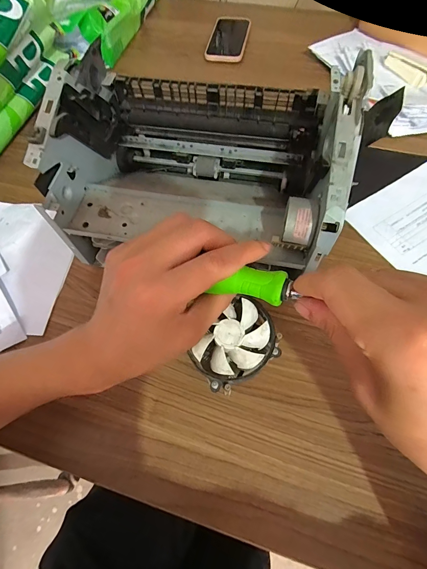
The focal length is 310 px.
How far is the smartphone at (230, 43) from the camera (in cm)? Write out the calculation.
Edges: (206, 60), (250, 21)
True span across the line of sight ≈ 12.7 cm
Apparent span = sqrt((250 - 206)^2 + (60 - 21)^2) = 59 px
Distance = focal length * true span / apparent span = 310 * 12.7 / 59 = 66.7 cm
